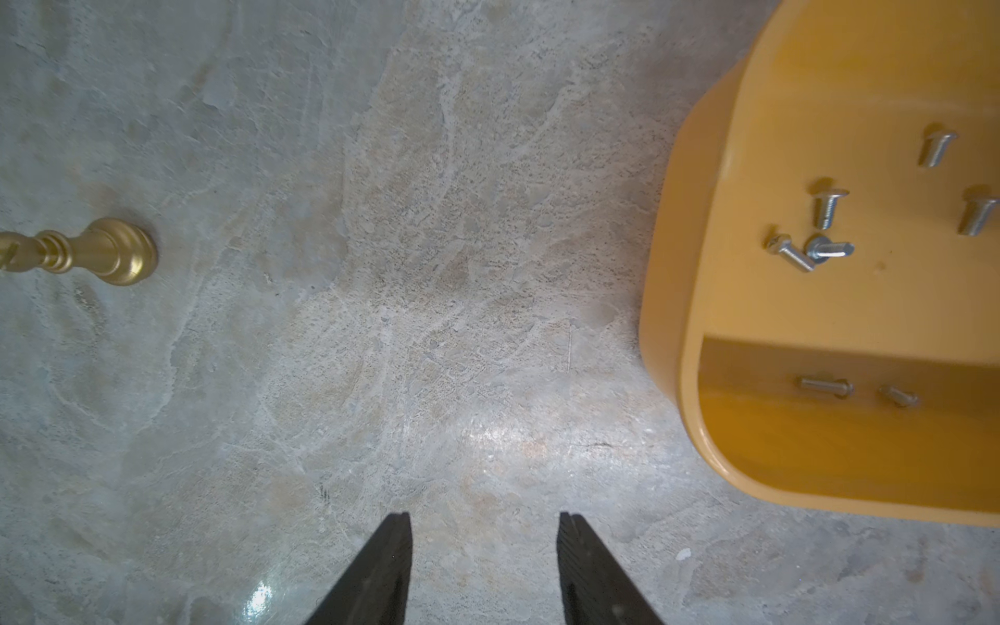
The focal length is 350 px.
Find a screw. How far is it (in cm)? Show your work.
Position in the image: (779, 246)
Edge pixels: (770, 239), (814, 263)
Apparent span = sqrt((814 - 770)^2 + (263 - 239)^2) = 50 px
Physical span ≈ 2.4 cm
Distance from the camera = focal length * physical span / apparent span = 350 * 2.4 / 50 = 16.8 cm
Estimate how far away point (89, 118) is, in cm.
15.9
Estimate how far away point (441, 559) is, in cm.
20.2
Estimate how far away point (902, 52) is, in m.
0.130
